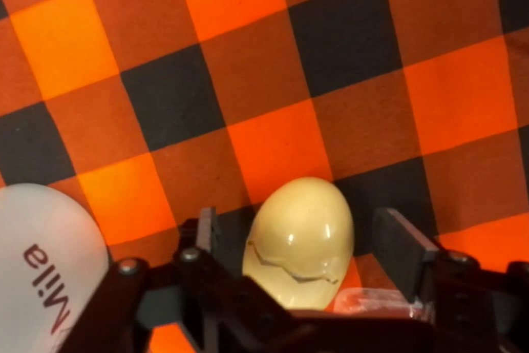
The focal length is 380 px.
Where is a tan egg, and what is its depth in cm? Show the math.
Location: (300, 240)
Edge pixels: (252, 225), (350, 260)
Size in the image = √((350 − 252)² + (260 − 225)²) = 104 px
True size ≈ 4.4 cm
Depth = focal length × true size / size in the image = 380 × 4.4 / 104 = 16.1 cm
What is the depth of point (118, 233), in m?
0.201
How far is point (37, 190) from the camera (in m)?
0.192
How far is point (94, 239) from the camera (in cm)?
19.3
